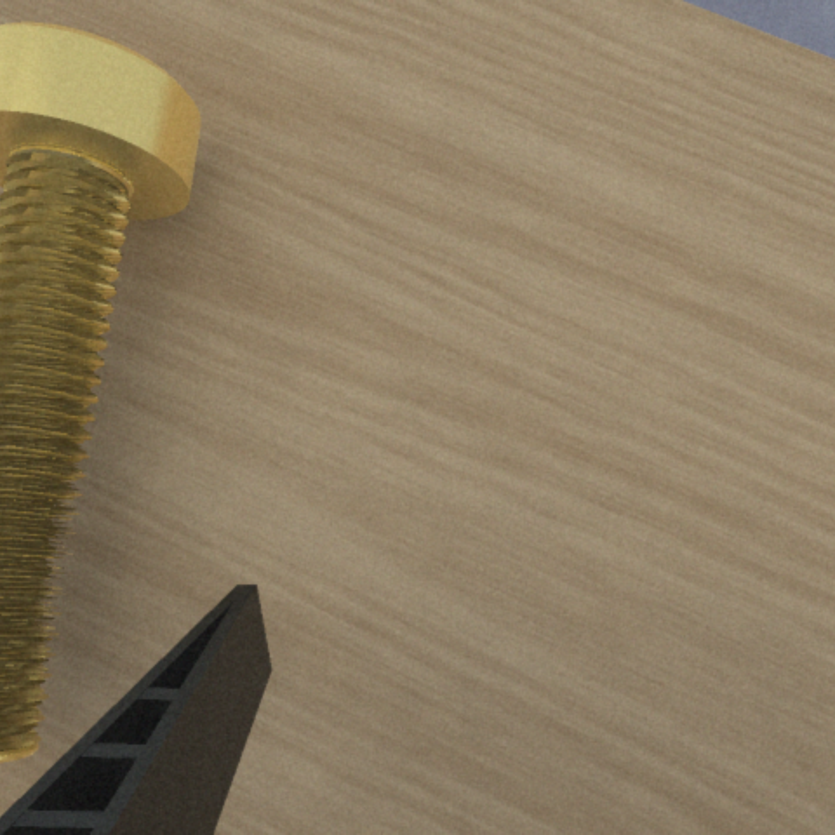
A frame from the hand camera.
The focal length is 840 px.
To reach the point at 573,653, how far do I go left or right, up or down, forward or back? 0 mm left, 19 mm down and 17 mm forward.
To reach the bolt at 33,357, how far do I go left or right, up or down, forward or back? 87 mm left, 32 mm up and 25 mm forward.
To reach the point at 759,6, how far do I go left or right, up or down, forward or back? 85 mm right, 79 mm up and 312 mm forward.
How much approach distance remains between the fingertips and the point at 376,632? 19 mm from the fingertips.
